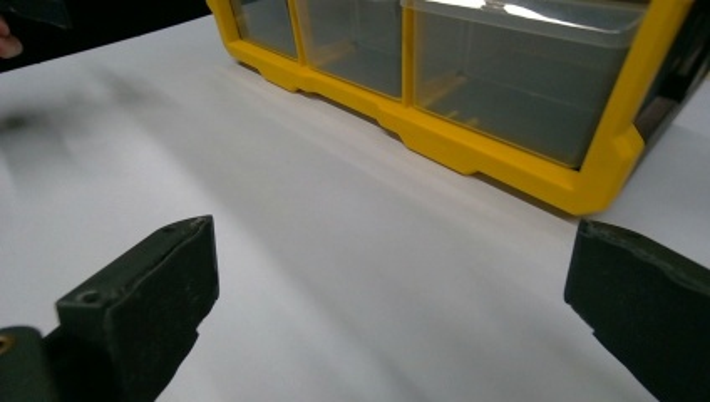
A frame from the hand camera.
Taking the spot at 444,208 as the reference, the spot at 401,134 is farther away by 4.5 cm.
The case at 503,82 lies at roughly 19.4 cm from the camera.
The real-world distance between the case at 503,82 and the spot at 138,260 is approximately 19.0 cm.
